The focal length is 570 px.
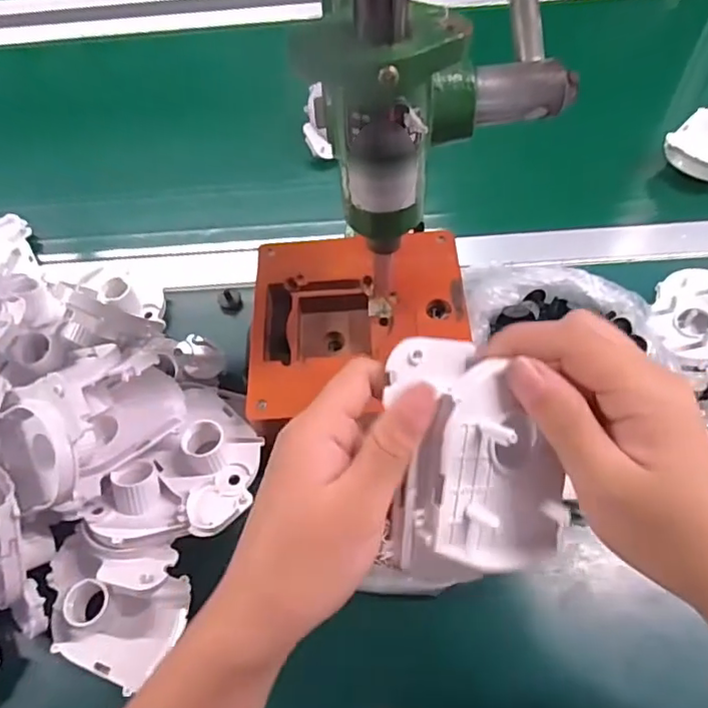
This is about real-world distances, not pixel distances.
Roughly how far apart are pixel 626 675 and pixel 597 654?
0.018 m

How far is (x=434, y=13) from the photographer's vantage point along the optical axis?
0.240 meters

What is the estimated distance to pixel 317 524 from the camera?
0.211 metres

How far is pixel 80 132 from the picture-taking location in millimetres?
1638

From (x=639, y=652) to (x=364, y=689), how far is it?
0.165 meters

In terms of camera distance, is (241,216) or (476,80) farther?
(241,216)

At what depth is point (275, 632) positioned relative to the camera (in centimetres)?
21.1

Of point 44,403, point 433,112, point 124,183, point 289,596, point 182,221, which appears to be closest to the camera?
point 289,596

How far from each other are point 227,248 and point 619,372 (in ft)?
1.430

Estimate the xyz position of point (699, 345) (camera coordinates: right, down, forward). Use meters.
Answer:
(0.256, -0.006, 0.424)

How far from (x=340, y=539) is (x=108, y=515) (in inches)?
8.54

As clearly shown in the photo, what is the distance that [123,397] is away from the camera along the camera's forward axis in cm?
38.5

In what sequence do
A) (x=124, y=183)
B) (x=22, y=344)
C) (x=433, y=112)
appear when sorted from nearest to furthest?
(x=433, y=112) → (x=22, y=344) → (x=124, y=183)

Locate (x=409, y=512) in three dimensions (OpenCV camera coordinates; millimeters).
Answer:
(22, 63, 227)

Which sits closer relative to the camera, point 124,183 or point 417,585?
point 417,585

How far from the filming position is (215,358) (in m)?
0.456

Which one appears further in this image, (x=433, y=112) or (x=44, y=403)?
(x=44, y=403)

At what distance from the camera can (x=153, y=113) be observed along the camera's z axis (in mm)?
1750

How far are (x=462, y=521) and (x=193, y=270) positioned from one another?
0.410 metres

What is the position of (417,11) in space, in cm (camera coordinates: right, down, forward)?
(2.6, -14.2, 23.9)

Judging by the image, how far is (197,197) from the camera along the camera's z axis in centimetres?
197.5

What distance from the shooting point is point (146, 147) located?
178.6 centimetres

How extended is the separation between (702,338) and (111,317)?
0.428m
